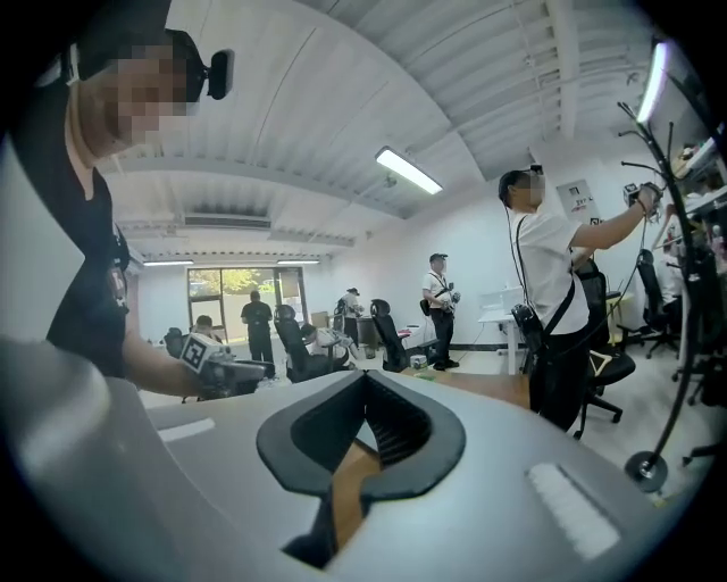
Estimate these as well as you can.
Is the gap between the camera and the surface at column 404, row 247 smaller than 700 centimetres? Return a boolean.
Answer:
true
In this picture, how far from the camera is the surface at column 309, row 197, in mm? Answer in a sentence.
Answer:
Along the camera's viewing axis, the surface at column 309, row 197 is 2551 millimetres out.
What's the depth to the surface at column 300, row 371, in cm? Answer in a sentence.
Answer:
The surface at column 300, row 371 is at a depth of 145.6 centimetres.
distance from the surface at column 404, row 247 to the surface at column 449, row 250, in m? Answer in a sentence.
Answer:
Going straight from the surface at column 404, row 247 to the surface at column 449, row 250 covers 0.972 metres.
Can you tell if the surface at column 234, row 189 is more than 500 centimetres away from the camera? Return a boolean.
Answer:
false
